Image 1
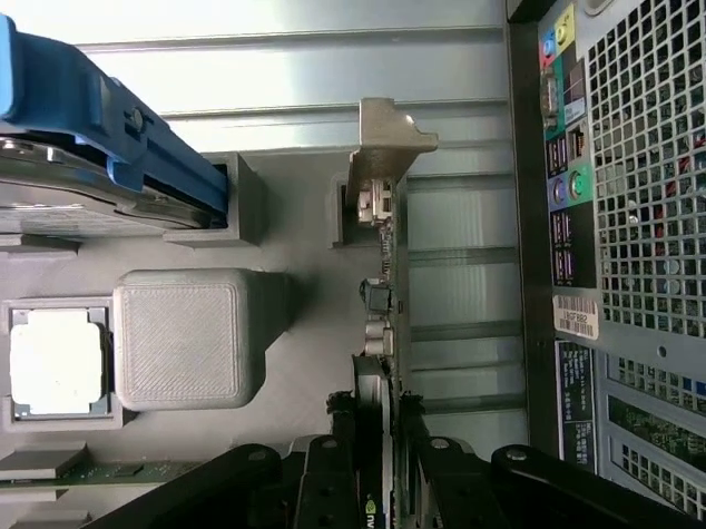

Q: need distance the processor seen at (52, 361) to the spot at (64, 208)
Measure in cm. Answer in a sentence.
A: The Euclidean distance from the processor seen at (52, 361) to the spot at (64, 208) measures 12.3 centimeters.
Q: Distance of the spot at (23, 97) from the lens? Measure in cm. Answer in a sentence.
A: The distance from the camera to the spot at (23, 97) is 7.0 centimeters.
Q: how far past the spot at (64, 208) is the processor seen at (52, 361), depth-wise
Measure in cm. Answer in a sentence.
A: How much farther the processor seen at (52, 361) is than the spot at (64, 208) from the camera: 8.5 centimeters.
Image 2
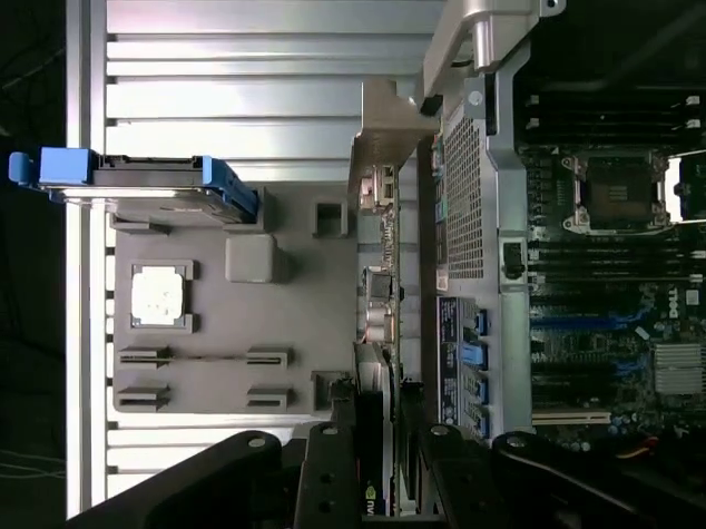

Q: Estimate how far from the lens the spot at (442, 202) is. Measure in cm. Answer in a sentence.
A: Along the camera's viewing axis, the spot at (442, 202) is 36.3 centimeters out.
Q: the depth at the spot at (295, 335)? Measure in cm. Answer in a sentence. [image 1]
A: The camera sees the spot at (295, 335) at a depth of 22.8 centimeters.
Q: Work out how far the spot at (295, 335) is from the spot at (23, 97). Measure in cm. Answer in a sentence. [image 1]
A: A string stretched from the spot at (295, 335) to the spot at (23, 97) would measure 17.2 centimeters.
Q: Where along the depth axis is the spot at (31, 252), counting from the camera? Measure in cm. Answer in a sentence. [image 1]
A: The spot at (31, 252) is at a depth of 20.8 centimeters.
